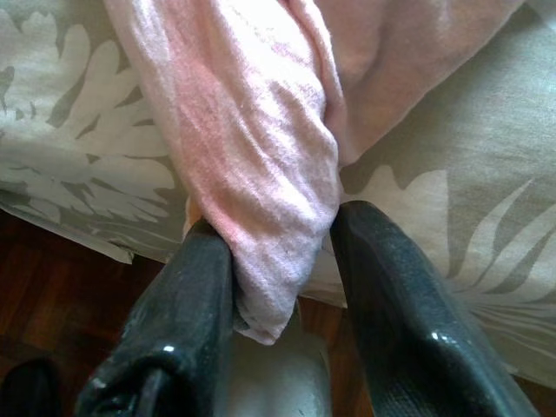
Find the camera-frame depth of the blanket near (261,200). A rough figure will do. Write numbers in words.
Three inches
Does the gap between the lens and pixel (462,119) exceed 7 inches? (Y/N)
N
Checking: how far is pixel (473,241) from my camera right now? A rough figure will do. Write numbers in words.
Four inches
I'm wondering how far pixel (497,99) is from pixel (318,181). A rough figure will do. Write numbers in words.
Two inches
